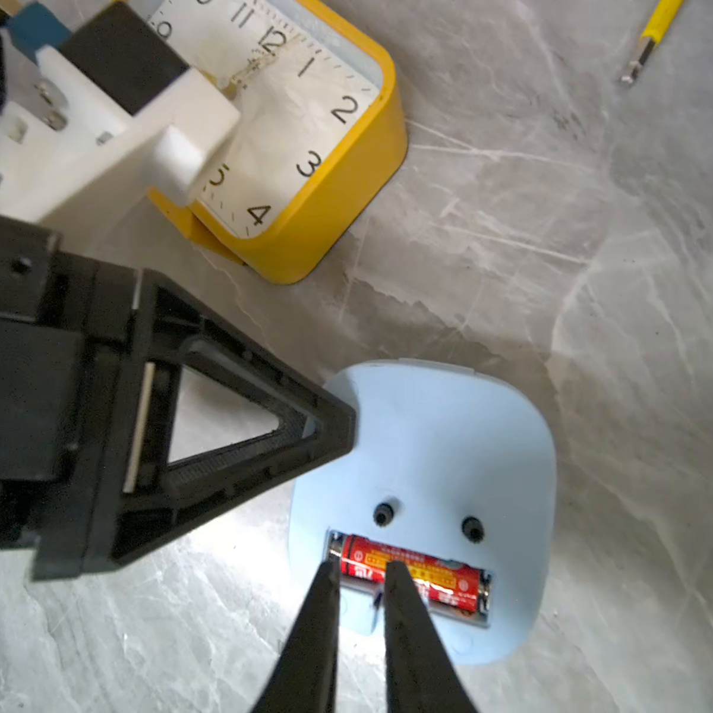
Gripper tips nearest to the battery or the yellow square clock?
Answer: The battery
